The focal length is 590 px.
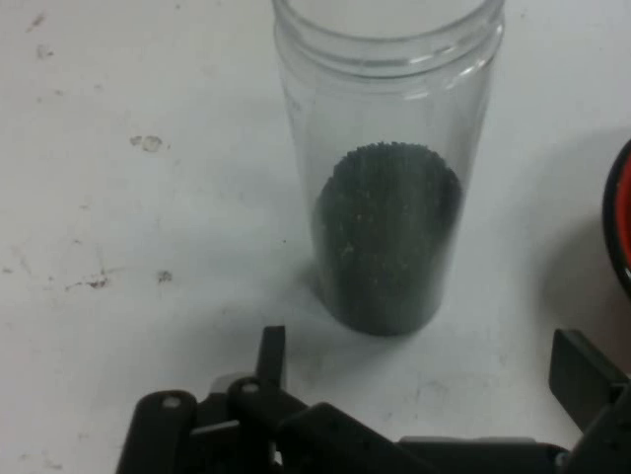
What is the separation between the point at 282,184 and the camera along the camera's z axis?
1.131 feet

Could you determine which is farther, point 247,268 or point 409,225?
point 247,268

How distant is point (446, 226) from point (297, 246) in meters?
0.113

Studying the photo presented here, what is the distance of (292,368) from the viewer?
28.6 centimetres

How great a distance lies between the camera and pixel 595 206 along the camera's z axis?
319 millimetres

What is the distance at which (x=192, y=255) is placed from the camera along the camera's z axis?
32.5cm

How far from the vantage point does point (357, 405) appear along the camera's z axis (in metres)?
0.274

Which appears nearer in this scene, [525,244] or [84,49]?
[525,244]

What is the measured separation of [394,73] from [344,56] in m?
0.014

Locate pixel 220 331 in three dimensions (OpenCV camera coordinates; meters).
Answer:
(-0.048, 0.048, 0.300)

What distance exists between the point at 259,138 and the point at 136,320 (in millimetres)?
131

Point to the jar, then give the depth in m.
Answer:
[385, 167], 0.183 m

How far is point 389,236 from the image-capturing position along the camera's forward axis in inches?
8.49

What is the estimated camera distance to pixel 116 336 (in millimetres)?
303

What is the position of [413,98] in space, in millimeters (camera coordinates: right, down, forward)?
(27, -38, 162)

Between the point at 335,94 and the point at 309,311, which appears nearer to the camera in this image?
the point at 335,94

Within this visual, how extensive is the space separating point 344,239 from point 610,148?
0.655 feet

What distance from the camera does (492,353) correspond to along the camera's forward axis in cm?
28.2
